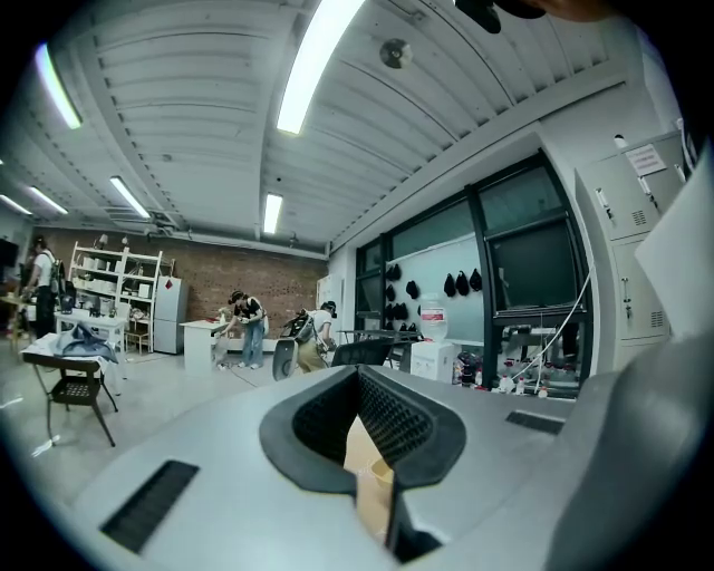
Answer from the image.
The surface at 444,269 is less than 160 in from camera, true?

Yes

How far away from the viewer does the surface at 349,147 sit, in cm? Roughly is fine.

205 cm

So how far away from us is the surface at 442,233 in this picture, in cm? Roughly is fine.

275 cm

